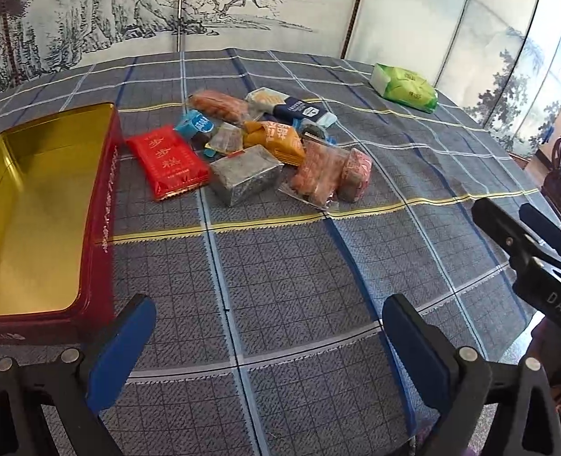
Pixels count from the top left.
(1) Please verify whether the lens is less than 33 cm from the open red toffee tin @ 94,227.
Solution: yep
(2) How far is the grey packet @ 245,178 from me, looking through this camera?
Solution: The grey packet @ 245,178 sits about 22.7 cm away.
(3) Depth estimate for the red packet @ 167,161, please.
Solution: Roughly 24.3 cm from the viewpoint.
(4) I'd like the distance from the camera to pixel 476,110.
Solution: Looks like 103.7 cm.
(5) What's the z-distance of pixel 265,1 from the camera?
Solution: Its depth is about 54.5 cm.
